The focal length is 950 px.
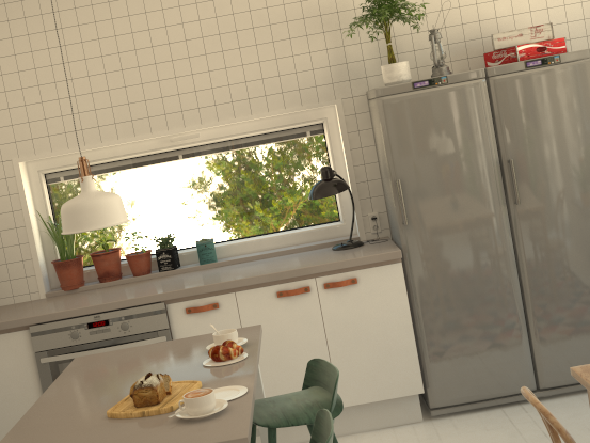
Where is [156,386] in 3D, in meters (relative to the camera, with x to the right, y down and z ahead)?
(-0.43, 0.51, 2.94)

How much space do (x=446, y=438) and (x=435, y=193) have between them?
1.22 m

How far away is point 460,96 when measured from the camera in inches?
189

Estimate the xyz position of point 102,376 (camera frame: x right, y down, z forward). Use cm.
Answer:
(-72, 58, 354)

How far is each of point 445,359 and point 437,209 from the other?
78 cm

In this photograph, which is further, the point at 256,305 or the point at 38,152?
the point at 38,152

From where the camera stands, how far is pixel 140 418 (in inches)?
114

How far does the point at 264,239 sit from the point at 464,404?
4.83ft

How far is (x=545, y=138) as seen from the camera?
15.9 ft

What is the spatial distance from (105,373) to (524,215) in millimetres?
2376

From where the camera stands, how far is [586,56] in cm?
481

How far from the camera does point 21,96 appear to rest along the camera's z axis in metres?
5.30

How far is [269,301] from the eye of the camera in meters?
4.87

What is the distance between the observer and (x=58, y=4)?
5251 mm

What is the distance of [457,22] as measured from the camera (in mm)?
5286

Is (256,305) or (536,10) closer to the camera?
(256,305)

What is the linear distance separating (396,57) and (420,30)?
20 centimetres

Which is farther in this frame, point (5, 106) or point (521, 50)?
point (5, 106)

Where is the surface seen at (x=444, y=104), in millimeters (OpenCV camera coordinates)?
(759, -597, 4814)

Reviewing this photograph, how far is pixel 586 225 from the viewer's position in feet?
16.0

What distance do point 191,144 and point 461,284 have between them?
5.74ft
